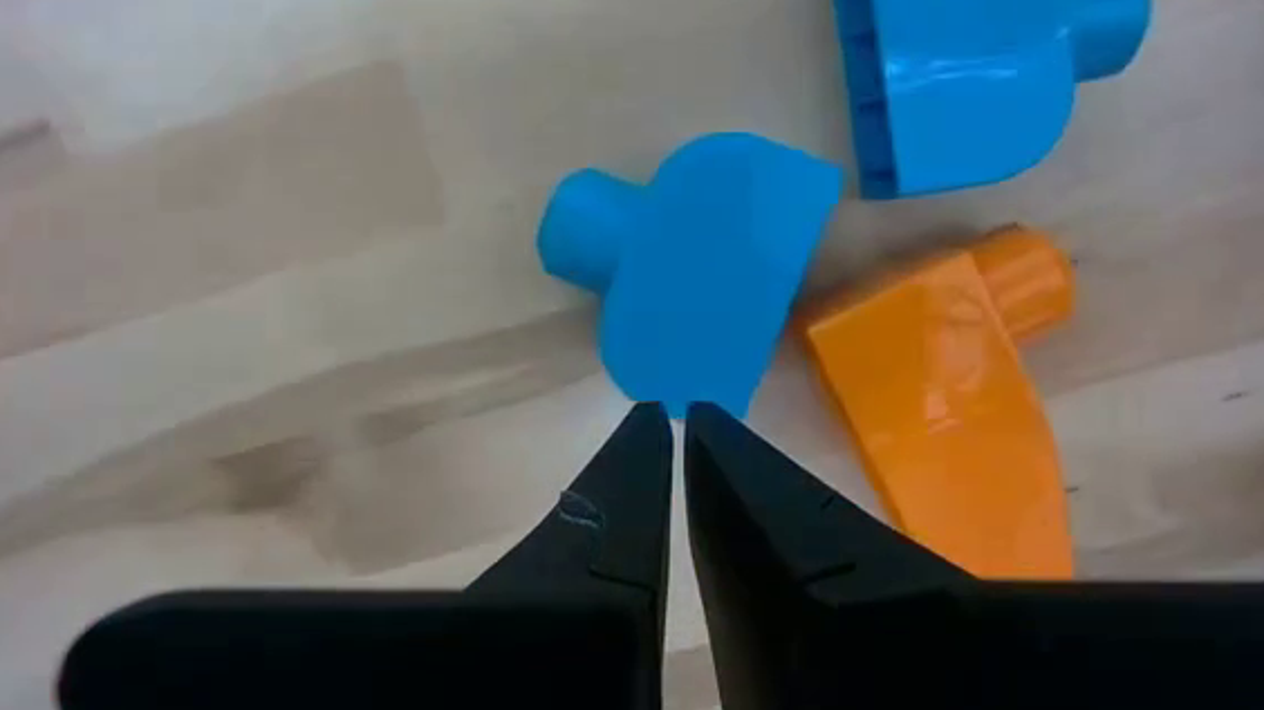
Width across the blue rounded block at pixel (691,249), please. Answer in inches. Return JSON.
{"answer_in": 2.3}
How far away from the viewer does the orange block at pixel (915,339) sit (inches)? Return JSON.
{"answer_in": 6.1}
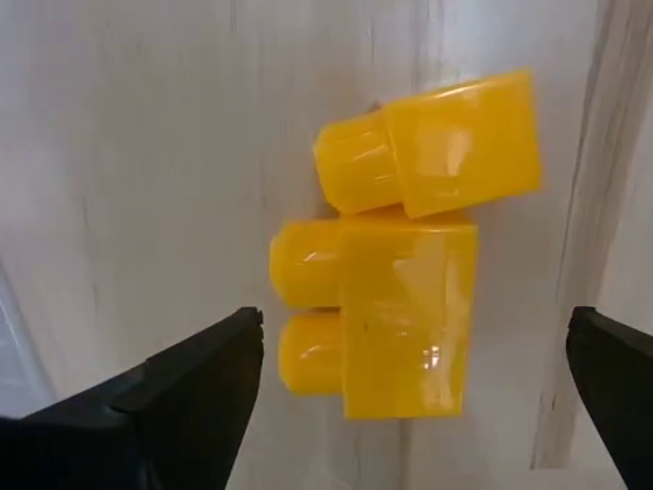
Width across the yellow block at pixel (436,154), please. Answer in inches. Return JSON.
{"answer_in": 1.2}
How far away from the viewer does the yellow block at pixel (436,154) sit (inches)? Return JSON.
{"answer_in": 4.5}
